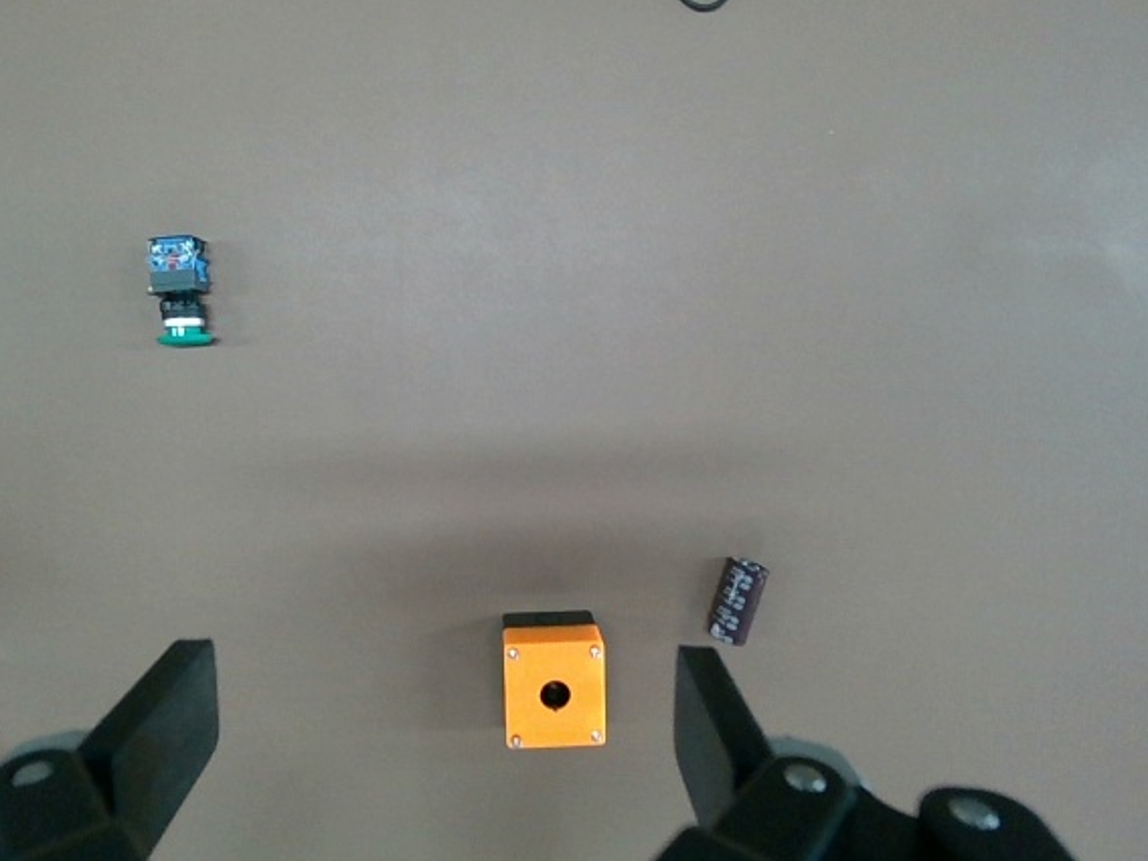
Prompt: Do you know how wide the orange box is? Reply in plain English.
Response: Maybe 7.1cm.

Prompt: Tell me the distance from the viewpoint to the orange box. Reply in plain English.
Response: About 56.1cm from the camera.

